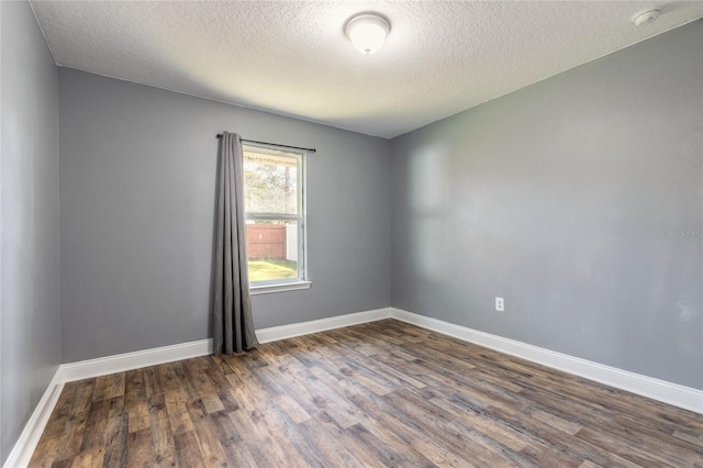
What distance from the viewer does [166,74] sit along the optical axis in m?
2.65

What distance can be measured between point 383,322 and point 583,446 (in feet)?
8.60

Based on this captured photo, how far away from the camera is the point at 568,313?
2.65 m

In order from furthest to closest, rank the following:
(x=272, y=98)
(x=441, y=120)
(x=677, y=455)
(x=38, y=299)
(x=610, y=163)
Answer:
1. (x=441, y=120)
2. (x=272, y=98)
3. (x=610, y=163)
4. (x=38, y=299)
5. (x=677, y=455)

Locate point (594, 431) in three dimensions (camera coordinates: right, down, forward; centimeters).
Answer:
(140, 113, 185)

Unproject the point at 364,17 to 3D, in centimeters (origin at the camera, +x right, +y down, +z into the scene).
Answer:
(8, -130, 193)

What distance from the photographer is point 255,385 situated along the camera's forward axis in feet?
8.05

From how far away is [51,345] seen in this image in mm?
2230

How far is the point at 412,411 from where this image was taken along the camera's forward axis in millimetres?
2072

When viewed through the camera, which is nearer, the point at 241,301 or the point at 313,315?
the point at 241,301

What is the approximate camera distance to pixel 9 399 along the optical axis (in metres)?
1.49

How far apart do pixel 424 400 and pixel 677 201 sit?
7.02 feet

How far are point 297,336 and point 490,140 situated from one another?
293cm

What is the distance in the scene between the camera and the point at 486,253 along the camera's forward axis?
3.28 meters

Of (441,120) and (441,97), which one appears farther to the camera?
(441,120)

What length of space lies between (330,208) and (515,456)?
295cm

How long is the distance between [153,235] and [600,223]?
3.70m

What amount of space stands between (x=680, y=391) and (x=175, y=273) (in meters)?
3.91

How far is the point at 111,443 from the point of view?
1.76 metres

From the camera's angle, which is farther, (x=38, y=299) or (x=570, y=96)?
(x=570, y=96)

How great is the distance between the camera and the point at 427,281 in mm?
3924

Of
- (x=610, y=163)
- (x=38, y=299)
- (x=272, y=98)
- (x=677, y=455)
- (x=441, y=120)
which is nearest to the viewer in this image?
(x=677, y=455)

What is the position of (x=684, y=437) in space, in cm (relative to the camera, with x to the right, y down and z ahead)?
(184, 113, 178)
